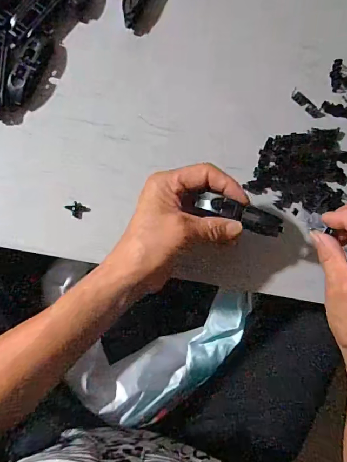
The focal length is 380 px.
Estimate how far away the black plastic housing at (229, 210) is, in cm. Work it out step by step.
Edges: (193, 200), (283, 228)
Actual span ~ 7.9 cm
Span in the image = sqrt((283 - 193)**2 + (228 - 200)**2) = 94 px
Distance from the camera = focal length * actual span / span in the image = 380 * 7.9 / 94 = 31.9 cm
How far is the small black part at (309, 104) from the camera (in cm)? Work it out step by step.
Edges: (292, 91), (322, 117)
Actual span ~ 4.2 cm
Span in the image = sqrt((322 - 292)**2 + (117 - 91)**2) = 40 px
Distance from the camera = focal length * actual span / span in the image = 380 * 4.2 / 40 = 39.9 cm
